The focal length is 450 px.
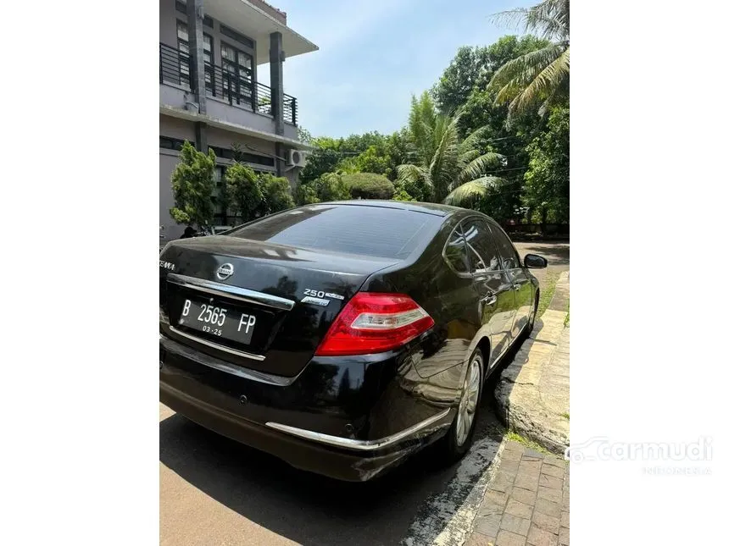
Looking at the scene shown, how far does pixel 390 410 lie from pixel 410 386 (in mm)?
161

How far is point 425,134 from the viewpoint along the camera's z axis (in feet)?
67.7

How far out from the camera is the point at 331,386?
189cm

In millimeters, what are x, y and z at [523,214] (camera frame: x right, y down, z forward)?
(8387, -3087, 23844)

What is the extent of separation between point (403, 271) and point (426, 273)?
8.0 inches

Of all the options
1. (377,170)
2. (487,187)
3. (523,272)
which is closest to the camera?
(523,272)

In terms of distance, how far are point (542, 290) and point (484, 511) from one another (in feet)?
22.7

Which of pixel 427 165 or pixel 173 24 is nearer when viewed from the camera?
pixel 173 24

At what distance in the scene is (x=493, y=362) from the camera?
3326 millimetres

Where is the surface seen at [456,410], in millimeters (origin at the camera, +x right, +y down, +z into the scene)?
(508, 758, 2494)

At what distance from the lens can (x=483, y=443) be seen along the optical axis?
3000 mm

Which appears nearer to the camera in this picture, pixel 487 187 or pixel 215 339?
pixel 215 339

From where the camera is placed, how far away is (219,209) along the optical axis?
1149 centimetres

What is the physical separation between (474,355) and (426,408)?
0.68 meters

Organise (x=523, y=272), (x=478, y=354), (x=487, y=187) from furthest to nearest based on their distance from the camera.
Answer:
(x=487, y=187), (x=523, y=272), (x=478, y=354)

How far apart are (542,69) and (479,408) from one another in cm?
1374

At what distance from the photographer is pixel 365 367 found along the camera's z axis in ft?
6.19

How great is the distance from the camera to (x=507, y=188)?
76.4ft

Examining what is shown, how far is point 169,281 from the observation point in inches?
94.5

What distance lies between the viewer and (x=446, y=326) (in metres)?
2.31

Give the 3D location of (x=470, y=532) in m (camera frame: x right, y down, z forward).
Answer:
(0.50, 1.24, 2.15)

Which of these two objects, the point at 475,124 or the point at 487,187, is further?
the point at 475,124

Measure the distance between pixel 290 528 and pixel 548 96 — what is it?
14.8 m
